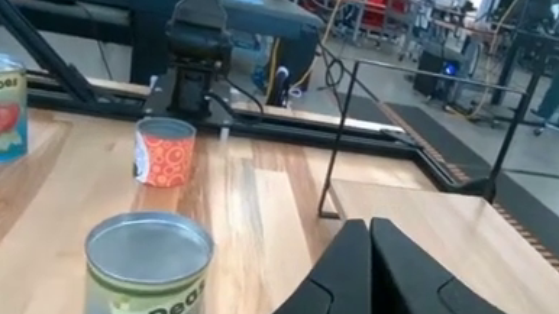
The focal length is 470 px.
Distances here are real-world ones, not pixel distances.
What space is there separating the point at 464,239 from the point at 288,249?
0.175 metres

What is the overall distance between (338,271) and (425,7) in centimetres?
480.8

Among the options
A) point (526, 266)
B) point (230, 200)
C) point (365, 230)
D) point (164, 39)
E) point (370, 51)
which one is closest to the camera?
point (365, 230)

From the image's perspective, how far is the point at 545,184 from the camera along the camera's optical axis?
3235 millimetres

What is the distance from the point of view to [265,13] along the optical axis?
1.122m

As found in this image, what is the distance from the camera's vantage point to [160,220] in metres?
0.291

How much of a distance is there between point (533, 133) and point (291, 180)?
4.399 metres

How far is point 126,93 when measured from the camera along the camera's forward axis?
0.753m

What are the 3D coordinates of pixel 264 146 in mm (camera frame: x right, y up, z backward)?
(-21, 15, -696)

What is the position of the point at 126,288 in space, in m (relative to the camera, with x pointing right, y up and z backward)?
(-0.076, -0.066, -0.240)

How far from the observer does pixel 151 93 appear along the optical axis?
73.6 centimetres

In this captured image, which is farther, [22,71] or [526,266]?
[22,71]

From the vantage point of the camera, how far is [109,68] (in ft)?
3.540

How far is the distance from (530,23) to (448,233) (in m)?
4.415

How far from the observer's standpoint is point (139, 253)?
262mm

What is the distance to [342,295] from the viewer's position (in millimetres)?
67

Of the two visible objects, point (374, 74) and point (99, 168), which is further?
point (374, 74)

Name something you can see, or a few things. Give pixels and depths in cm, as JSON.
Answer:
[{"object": "orange can", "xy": [167, 152], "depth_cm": 51.8}]
